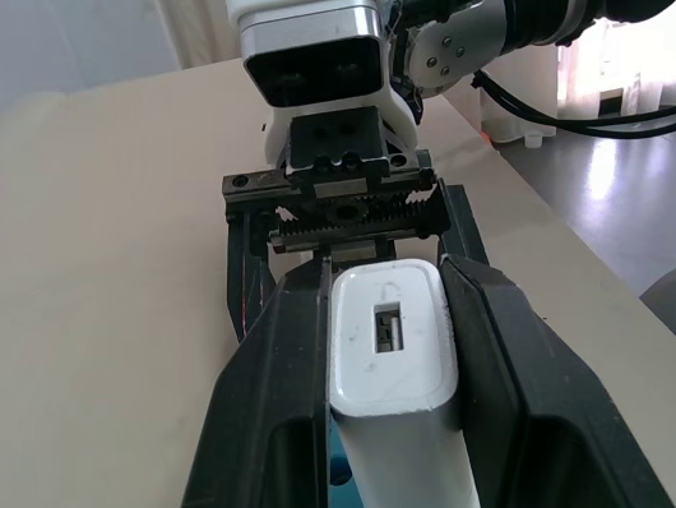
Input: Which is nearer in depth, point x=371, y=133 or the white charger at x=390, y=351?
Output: The white charger at x=390, y=351, I think.
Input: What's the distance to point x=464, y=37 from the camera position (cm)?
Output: About 24.1 cm from the camera.
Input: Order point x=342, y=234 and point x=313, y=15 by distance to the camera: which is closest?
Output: Point x=313, y=15 is nearer.
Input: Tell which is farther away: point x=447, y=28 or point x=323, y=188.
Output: Point x=447, y=28, it's more distant.
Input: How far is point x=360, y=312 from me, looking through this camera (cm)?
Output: 8.9 cm, roughly.
